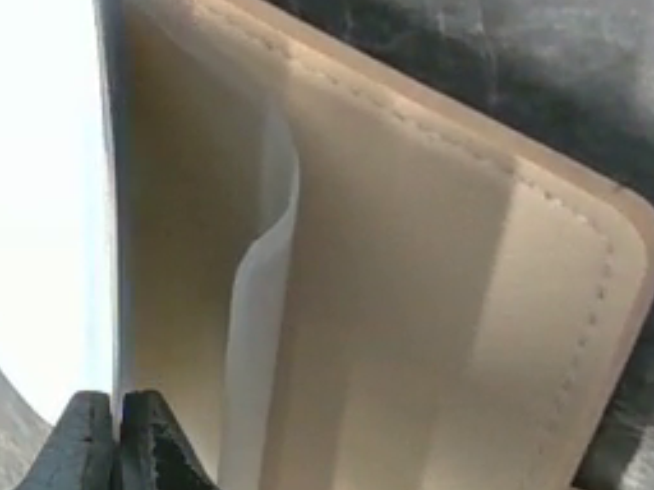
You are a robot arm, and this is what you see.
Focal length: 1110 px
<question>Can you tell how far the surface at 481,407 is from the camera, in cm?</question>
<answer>12.4</answer>
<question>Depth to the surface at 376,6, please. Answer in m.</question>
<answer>0.122</answer>
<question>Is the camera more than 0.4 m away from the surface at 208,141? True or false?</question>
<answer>false</answer>
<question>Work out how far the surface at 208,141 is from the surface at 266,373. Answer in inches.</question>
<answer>1.2</answer>
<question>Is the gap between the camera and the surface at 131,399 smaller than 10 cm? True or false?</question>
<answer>false</answer>
